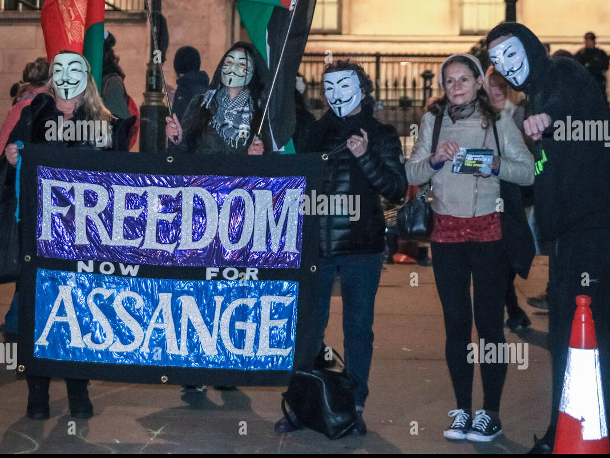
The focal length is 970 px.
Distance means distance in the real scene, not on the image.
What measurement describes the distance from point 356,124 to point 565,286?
1.46 m

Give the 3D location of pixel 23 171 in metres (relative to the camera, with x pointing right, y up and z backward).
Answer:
(-1.50, 0.31, -5.22)

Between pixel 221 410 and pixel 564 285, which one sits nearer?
pixel 564 285

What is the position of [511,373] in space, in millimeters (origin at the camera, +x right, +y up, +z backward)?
(1357, -947, -6336)

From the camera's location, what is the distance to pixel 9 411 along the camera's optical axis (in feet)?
17.8

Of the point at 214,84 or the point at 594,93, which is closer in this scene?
the point at 594,93

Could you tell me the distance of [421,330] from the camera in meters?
7.57

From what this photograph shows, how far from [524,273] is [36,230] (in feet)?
8.53

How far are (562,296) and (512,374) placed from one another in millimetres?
1864

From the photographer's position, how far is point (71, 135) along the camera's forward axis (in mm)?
5380

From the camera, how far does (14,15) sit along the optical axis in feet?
56.3

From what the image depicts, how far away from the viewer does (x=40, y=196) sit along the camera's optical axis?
17.2 ft

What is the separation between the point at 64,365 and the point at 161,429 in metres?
0.61

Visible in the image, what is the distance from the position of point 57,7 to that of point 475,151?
2954 millimetres

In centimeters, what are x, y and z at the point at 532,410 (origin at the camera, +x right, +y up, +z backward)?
(129, -103, -549)

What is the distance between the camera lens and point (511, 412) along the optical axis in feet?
17.9

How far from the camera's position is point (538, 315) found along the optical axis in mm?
8193

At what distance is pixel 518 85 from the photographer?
4704 millimetres

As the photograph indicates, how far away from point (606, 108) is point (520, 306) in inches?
161

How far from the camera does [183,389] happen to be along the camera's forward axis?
6033 millimetres
